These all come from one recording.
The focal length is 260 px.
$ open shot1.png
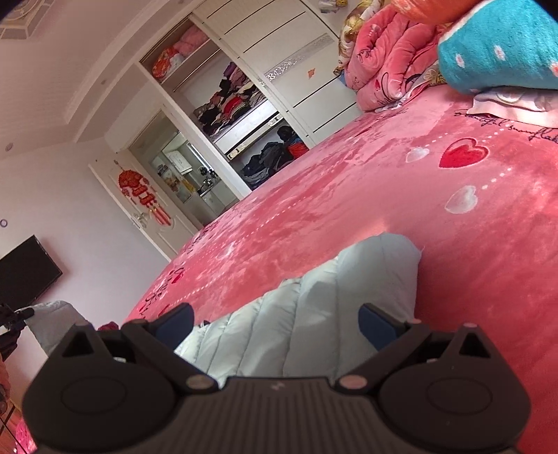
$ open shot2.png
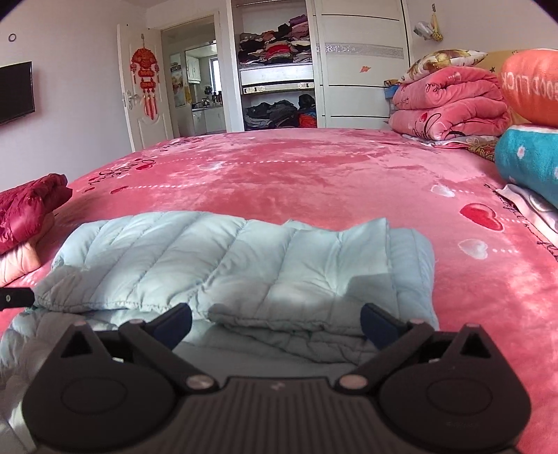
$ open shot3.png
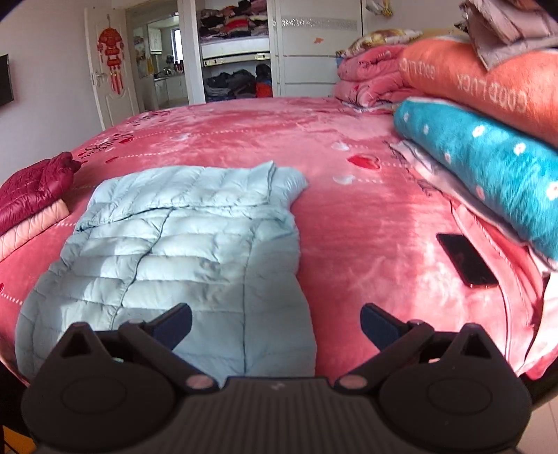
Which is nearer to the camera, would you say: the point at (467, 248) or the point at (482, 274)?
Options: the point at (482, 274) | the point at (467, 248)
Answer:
the point at (482, 274)
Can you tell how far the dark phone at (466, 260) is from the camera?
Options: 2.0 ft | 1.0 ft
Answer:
1.0 ft
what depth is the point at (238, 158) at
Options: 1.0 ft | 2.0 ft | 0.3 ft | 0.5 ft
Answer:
2.0 ft
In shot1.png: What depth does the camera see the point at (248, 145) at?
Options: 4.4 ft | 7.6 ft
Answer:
7.6 ft
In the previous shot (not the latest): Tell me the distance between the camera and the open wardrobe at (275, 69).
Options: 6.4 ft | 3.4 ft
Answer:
6.4 ft
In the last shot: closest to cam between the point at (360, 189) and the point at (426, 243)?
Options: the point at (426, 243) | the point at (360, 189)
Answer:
the point at (426, 243)
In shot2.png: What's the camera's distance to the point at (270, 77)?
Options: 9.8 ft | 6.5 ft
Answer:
6.5 ft
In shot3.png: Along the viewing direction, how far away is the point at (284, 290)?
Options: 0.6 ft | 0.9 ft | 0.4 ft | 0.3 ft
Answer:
0.9 ft
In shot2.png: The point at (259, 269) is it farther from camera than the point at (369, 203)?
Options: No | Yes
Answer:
No
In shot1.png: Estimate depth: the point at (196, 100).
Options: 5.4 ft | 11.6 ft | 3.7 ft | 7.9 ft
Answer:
7.9 ft
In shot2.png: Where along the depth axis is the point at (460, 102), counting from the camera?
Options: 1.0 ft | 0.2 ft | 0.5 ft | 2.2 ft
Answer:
2.2 ft
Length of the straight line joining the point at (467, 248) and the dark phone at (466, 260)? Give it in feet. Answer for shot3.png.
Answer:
0.1 ft
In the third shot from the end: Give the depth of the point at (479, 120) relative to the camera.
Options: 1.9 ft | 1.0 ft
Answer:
1.0 ft
